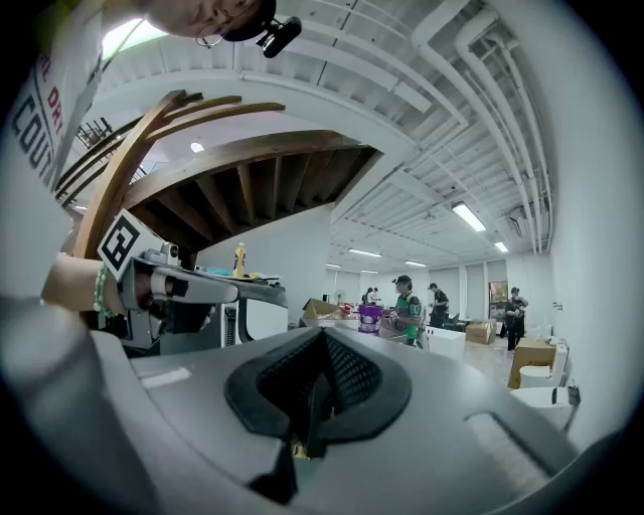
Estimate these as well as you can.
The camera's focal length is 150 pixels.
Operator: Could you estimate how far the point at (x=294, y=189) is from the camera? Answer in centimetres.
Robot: 157
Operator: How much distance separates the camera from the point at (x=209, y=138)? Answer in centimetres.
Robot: 76
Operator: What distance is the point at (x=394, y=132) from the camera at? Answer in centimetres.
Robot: 101
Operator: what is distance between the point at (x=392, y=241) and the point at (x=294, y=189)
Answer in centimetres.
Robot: 325
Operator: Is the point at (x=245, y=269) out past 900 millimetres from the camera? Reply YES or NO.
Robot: YES
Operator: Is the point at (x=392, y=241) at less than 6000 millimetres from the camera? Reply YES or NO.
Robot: YES
